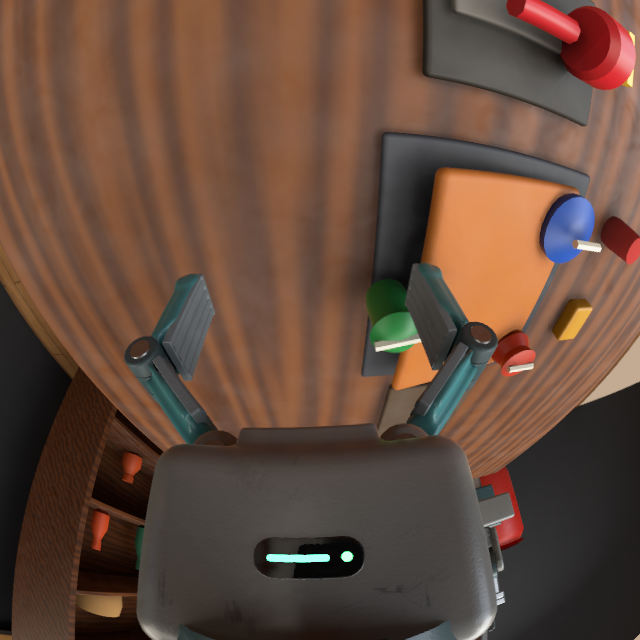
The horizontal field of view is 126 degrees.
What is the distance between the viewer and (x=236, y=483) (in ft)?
0.158

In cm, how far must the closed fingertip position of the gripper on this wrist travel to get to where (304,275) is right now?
5.2

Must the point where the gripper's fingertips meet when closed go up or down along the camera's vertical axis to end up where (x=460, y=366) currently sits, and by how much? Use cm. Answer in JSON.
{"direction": "down", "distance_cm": 3.0}

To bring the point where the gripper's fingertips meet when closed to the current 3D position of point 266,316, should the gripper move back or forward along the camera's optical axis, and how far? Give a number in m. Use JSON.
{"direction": "forward", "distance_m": 0.074}

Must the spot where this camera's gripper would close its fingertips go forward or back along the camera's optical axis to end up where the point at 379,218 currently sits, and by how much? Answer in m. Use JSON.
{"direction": "forward", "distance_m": 0.019}

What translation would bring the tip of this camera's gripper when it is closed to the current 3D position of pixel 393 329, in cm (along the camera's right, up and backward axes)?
(4.4, -2.1, -1.4)

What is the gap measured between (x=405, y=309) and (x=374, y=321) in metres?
0.019

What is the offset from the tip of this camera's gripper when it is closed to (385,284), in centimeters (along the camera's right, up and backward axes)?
(4.5, 0.6, -3.5)

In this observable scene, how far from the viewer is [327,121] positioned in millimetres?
121

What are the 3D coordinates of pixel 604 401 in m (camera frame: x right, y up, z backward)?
(3.817, -1.093, -2.450)

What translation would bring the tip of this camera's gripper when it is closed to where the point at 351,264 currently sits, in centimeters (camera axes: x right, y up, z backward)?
(2.6, 2.0, -4.6)

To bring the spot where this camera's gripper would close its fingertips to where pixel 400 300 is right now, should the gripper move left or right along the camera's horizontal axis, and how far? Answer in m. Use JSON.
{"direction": "right", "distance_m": 0.051}

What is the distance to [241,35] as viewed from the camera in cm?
8.6

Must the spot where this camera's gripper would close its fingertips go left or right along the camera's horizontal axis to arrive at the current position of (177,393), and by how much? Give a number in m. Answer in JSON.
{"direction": "left", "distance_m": 0.038}

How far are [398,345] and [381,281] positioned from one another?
43 millimetres

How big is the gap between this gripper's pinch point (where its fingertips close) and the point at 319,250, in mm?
47

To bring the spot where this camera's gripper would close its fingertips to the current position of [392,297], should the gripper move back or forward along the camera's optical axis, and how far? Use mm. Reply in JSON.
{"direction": "forward", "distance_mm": 26}

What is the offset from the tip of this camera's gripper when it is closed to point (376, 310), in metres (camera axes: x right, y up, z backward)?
(0.038, -0.010, -0.028)

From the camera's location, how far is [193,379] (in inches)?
10.32
